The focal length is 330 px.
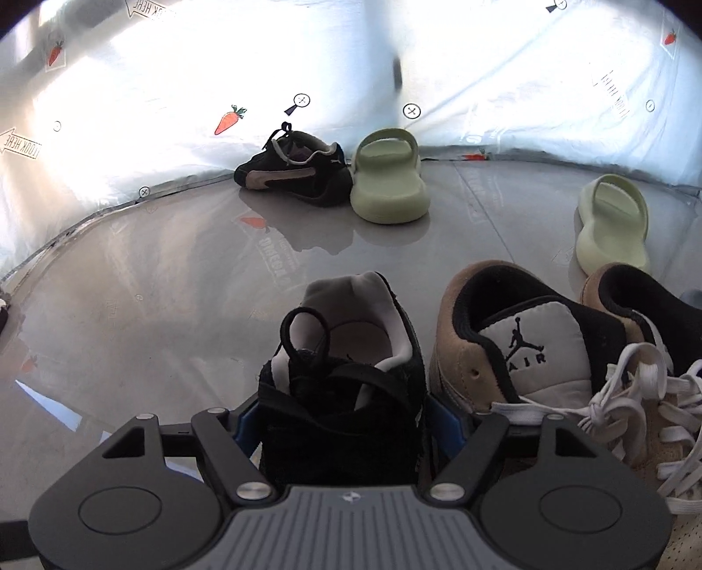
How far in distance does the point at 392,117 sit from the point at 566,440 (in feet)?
1.82

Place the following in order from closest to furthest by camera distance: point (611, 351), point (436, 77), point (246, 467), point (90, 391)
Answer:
point (246, 467)
point (611, 351)
point (90, 391)
point (436, 77)

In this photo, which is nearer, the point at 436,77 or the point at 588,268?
the point at 588,268

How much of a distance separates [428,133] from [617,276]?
0.45 metres

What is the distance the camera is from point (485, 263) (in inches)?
7.03

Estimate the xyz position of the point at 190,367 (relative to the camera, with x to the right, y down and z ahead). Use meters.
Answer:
(-0.135, 0.041, 0.253)

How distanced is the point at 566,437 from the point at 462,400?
0.177ft

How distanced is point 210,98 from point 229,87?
1.65 inches

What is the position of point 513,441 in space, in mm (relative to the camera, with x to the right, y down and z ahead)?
(45, 34, 78)

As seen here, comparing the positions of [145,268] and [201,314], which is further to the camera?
[145,268]

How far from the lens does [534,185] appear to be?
431 mm

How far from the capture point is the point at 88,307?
0.34 metres

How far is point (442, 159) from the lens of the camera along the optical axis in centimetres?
51.5

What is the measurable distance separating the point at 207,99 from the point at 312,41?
8.44 inches

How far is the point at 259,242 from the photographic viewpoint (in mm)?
377

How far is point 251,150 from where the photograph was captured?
525mm

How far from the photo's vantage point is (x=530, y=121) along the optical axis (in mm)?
445

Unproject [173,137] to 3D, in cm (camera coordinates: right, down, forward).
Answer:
(-33.6, -34.6, 48.9)

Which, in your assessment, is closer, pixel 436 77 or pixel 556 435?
pixel 556 435

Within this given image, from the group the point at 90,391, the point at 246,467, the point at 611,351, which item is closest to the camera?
the point at 246,467

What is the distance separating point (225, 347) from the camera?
265 mm

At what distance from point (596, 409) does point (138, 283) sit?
1.501ft

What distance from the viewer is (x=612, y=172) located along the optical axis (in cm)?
48.3
